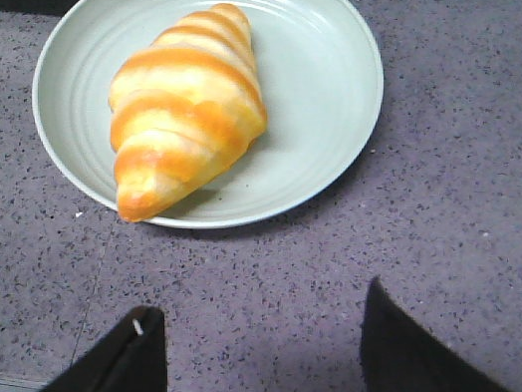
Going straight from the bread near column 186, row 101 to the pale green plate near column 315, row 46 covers 4.8 inches.
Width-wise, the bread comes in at 3.0 inches.
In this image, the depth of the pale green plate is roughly 12.5 inches.
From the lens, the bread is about 9.2 inches away.
